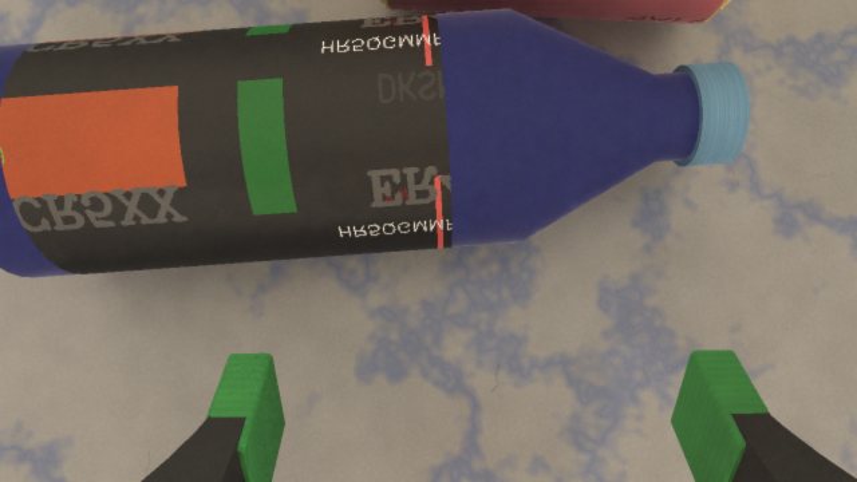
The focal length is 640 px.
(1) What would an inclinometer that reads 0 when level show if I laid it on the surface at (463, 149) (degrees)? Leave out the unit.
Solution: 23
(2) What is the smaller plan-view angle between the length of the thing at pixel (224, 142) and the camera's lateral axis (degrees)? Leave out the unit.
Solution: 4
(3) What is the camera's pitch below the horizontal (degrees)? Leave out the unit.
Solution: 82
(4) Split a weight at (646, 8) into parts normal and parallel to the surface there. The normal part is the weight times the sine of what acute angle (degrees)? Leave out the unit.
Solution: 3
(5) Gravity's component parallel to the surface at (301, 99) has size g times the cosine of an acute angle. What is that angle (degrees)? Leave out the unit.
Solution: 90
